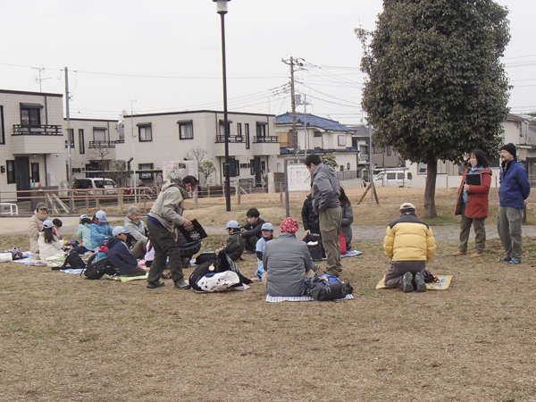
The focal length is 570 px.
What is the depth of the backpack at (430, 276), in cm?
753.1
